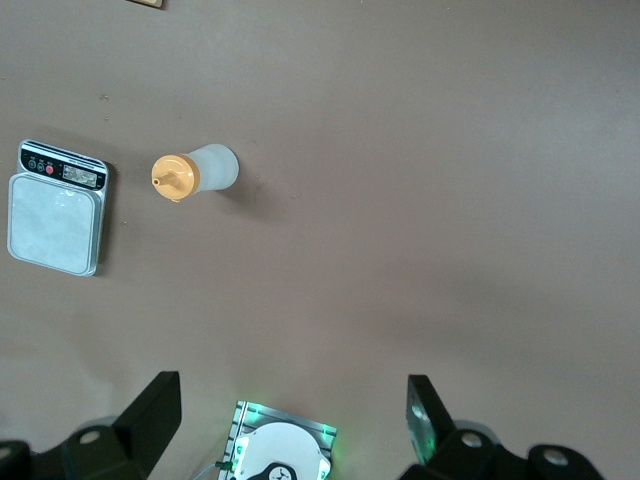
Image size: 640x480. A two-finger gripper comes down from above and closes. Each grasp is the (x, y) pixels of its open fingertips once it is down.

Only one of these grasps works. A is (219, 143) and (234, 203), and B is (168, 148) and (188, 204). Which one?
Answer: B

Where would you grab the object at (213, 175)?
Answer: [[172, 145], [191, 206]]

